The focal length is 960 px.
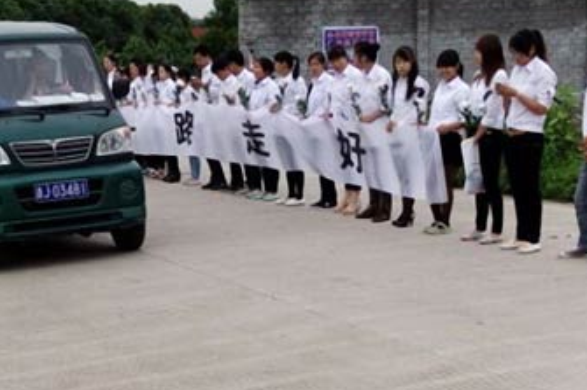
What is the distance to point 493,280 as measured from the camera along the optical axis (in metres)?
6.79

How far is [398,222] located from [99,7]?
53.1 metres

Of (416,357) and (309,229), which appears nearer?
(416,357)

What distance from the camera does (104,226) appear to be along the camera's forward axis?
786 cm

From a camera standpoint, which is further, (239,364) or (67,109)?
(67,109)

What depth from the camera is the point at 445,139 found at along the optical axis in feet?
28.6

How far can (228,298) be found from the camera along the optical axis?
644 centimetres

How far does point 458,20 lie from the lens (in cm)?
2401

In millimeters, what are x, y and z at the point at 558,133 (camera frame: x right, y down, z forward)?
(3517, -823, 12971)

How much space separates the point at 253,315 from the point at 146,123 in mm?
8120

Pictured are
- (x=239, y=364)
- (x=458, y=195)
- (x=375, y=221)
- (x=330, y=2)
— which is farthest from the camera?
(x=330, y=2)

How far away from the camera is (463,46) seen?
24061 millimetres

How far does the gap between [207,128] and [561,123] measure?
4.80 m

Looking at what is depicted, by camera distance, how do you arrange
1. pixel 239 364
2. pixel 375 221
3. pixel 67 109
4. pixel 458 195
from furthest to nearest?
1. pixel 458 195
2. pixel 375 221
3. pixel 67 109
4. pixel 239 364

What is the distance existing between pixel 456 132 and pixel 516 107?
1.04 m

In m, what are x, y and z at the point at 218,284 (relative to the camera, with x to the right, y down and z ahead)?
(-0.54, 0.63, 6.85)

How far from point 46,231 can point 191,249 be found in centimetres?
131

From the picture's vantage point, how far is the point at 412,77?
8.99 m

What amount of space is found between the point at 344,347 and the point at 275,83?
6.33 metres

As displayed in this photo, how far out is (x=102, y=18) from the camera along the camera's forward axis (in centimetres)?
5899

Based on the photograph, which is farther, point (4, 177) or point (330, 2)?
point (330, 2)

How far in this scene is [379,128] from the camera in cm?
944

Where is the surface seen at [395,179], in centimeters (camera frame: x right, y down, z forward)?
(96, -15, 921)
